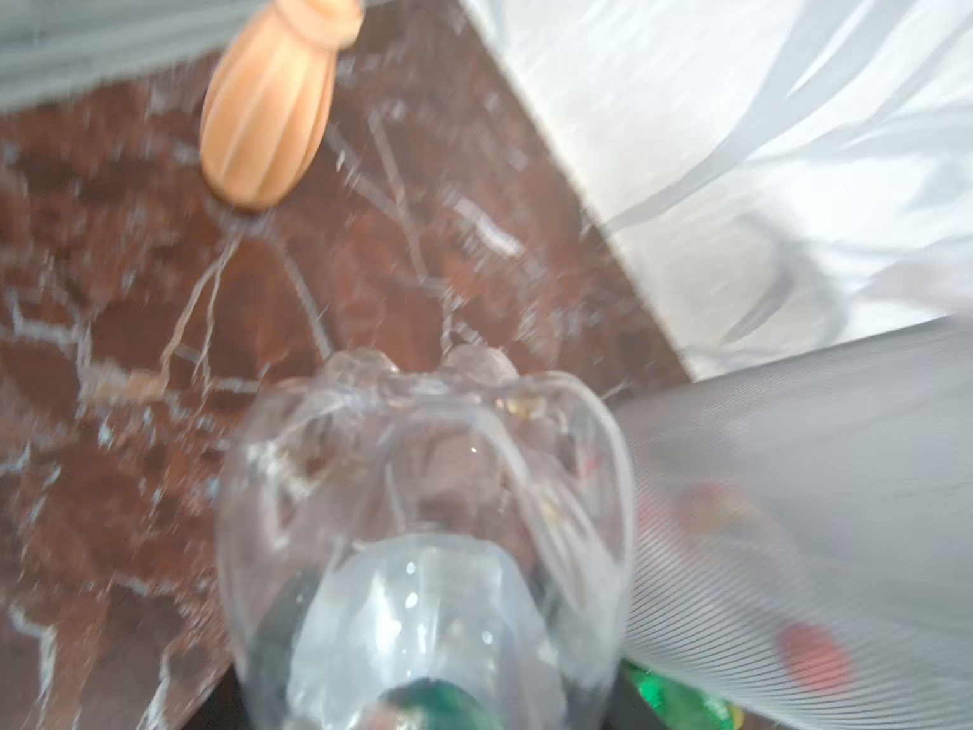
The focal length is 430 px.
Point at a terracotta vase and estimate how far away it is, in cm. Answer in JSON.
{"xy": [268, 102], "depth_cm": 19.9}
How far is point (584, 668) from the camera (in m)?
0.07
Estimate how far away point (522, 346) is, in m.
0.40
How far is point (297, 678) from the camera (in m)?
0.07
